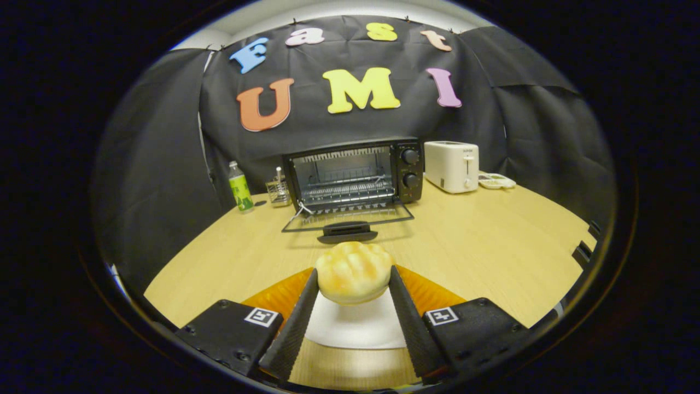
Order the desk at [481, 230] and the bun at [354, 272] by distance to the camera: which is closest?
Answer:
the bun
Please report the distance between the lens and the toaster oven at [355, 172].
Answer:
25.3 in
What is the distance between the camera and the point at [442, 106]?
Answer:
27.1 in
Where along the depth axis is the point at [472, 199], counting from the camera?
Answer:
16.8 in
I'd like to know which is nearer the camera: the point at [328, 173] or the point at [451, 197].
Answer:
the point at [451, 197]
